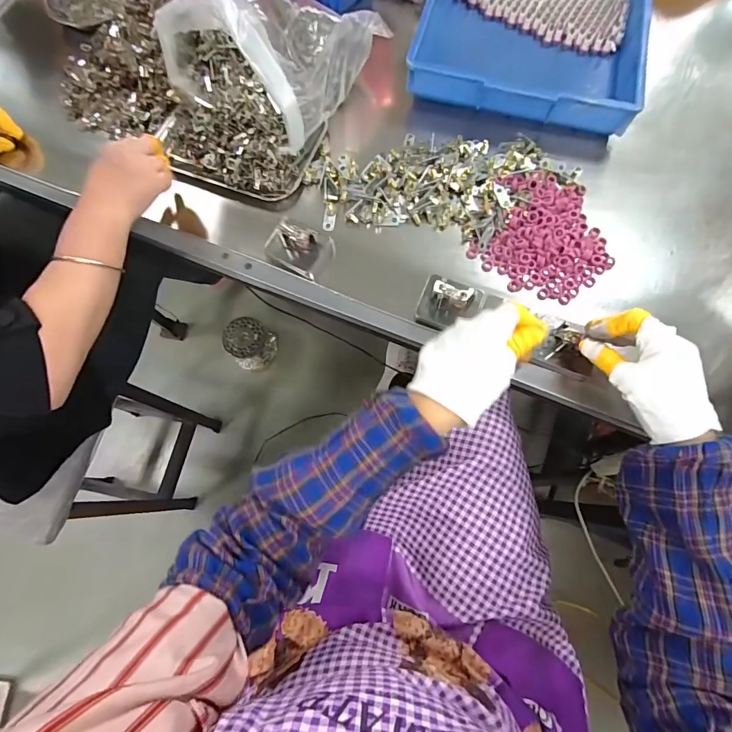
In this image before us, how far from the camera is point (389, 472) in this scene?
0.310 m

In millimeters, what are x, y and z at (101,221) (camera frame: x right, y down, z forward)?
(-263, -144, 409)

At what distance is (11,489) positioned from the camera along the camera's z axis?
0.549 metres

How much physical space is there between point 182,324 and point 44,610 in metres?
0.927

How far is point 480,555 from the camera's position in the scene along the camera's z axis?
0.413 m

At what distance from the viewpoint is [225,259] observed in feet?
1.596

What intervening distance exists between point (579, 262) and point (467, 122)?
0.274m

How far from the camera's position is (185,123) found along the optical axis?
0.529 meters

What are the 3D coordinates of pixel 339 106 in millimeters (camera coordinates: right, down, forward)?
(-35, -361, 556)

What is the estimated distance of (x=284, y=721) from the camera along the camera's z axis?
20.9 centimetres

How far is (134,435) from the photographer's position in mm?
1199

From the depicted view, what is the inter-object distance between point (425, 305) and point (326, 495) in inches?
9.07

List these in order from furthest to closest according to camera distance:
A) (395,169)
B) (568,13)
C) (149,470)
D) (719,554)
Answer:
(149,470) → (568,13) → (395,169) → (719,554)

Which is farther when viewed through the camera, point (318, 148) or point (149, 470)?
point (149, 470)

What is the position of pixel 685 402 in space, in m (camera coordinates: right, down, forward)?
(0.261, 0.030, 0.314)

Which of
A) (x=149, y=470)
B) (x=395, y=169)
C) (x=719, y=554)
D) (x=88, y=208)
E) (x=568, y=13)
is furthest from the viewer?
(x=149, y=470)

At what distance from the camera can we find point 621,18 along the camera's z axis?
54.6 centimetres

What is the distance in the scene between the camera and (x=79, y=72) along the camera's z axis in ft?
1.839

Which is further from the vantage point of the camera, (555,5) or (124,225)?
(555,5)

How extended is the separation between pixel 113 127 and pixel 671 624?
79.9cm

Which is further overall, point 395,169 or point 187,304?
point 187,304

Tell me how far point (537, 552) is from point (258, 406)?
98.5 centimetres

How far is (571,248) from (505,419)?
0.684 feet
